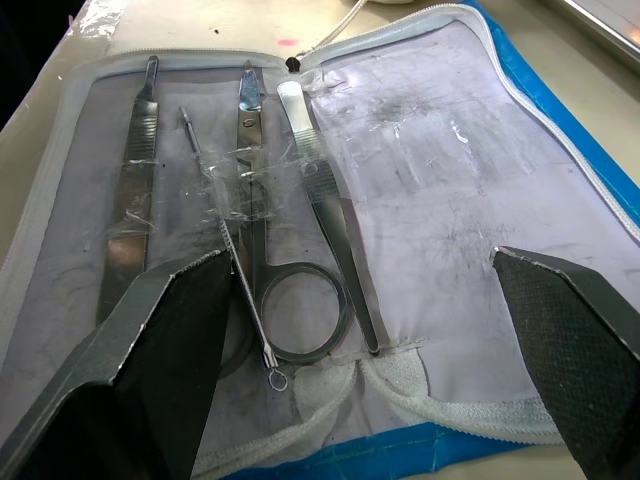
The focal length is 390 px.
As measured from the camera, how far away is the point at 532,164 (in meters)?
0.13

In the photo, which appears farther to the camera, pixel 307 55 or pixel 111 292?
pixel 307 55

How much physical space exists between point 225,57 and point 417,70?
82mm

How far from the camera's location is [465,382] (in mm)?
88

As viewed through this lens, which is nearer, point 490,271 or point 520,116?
point 490,271

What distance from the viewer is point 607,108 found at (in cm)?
14.6

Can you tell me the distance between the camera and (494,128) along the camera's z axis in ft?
0.46

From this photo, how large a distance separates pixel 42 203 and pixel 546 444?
16.0 cm

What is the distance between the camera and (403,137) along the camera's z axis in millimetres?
141

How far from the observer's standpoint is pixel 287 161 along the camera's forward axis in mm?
135

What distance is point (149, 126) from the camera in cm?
14.7

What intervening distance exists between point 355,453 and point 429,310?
0.125ft

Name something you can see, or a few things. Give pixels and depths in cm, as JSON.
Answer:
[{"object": "thin probe", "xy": [226, 241], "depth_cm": 11.1}, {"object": "flat handle", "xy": [135, 190], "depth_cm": 12.7}]

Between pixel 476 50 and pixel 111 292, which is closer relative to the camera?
pixel 111 292

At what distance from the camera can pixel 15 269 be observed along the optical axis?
0.12 metres

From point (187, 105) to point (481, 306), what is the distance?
0.13 meters

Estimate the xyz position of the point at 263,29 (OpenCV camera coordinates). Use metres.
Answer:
(-0.033, -0.112, 0.214)

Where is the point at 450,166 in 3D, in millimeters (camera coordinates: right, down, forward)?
(42, -22, 131)
